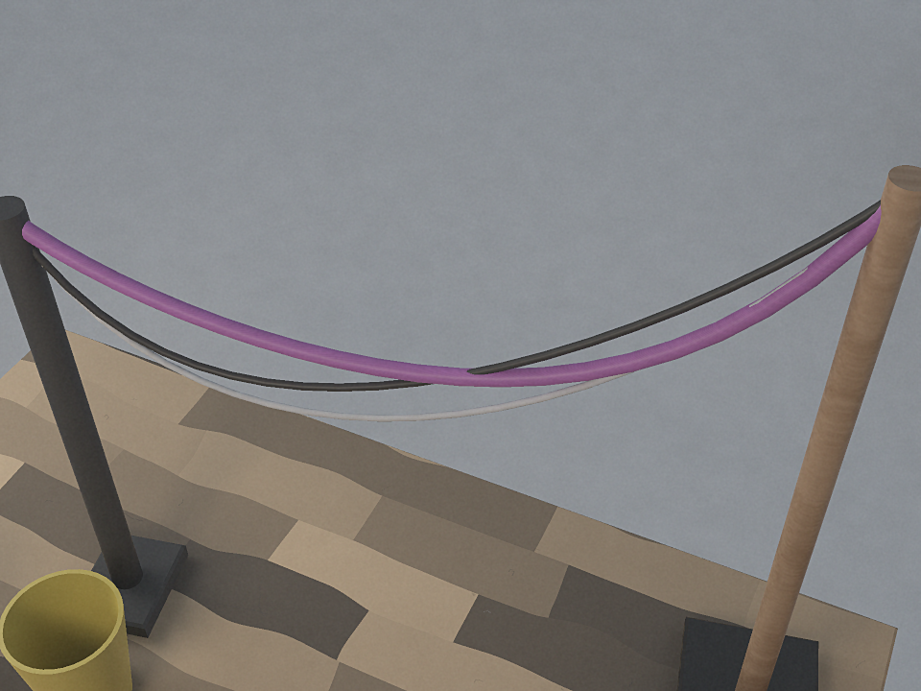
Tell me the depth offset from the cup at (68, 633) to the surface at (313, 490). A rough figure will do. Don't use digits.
thirteen centimetres
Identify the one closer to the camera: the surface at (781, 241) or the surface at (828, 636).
the surface at (828, 636)
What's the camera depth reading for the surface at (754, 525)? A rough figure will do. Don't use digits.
one hundred eighty-one centimetres
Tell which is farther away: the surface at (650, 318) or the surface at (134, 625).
the surface at (134, 625)
